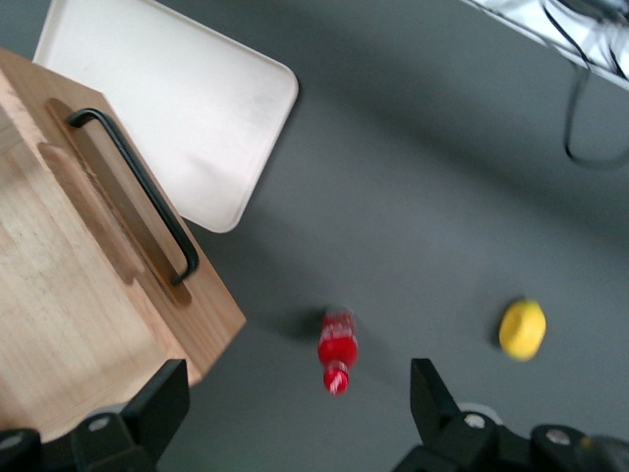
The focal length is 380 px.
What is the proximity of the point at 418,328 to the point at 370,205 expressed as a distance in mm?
210

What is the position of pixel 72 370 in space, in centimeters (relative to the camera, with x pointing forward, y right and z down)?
(41.2, -27.1, 14.7)

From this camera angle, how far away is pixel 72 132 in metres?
0.310

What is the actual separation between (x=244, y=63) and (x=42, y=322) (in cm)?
42.0

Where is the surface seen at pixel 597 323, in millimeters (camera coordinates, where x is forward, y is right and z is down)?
(577, 428, 133)

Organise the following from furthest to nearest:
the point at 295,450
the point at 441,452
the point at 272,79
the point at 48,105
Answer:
1. the point at 295,450
2. the point at 272,79
3. the point at 48,105
4. the point at 441,452

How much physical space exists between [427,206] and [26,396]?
56.2 centimetres

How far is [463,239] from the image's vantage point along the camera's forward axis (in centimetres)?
57.0

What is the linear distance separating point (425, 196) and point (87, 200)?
43.5cm

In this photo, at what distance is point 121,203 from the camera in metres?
0.321

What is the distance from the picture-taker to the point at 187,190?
1.920ft

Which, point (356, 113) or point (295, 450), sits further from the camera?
point (295, 450)

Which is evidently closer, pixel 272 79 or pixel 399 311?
pixel 272 79

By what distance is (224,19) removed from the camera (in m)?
0.543

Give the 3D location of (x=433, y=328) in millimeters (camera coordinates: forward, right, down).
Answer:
(594, 180, 146)

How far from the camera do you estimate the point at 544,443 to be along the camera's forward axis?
0.087 m

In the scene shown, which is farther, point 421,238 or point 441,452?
point 421,238

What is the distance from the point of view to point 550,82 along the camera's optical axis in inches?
20.81

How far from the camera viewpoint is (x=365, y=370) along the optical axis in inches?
24.11

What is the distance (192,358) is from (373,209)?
1.174 ft

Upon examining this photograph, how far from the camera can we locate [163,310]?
0.970 feet

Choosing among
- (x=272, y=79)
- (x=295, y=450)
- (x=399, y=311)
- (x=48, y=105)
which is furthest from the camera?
(x=295, y=450)

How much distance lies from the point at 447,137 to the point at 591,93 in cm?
20.5
